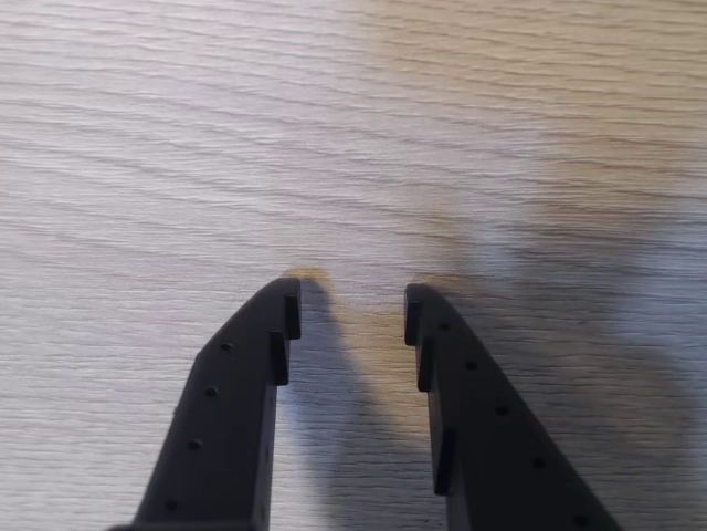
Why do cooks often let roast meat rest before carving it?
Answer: Resting helps the meat hold on to its juices when it is cut.
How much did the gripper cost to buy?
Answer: Can't tell from the photo.
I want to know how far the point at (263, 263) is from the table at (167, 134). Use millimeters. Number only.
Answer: 42
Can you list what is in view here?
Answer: Two dark gripper fingers and a pale wood-grain surface are in view.
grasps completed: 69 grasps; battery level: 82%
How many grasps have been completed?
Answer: 69 grasps
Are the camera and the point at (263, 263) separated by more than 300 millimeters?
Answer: no
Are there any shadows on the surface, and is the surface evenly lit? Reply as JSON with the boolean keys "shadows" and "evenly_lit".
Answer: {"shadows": true, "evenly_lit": false}
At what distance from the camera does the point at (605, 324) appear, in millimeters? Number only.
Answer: 124
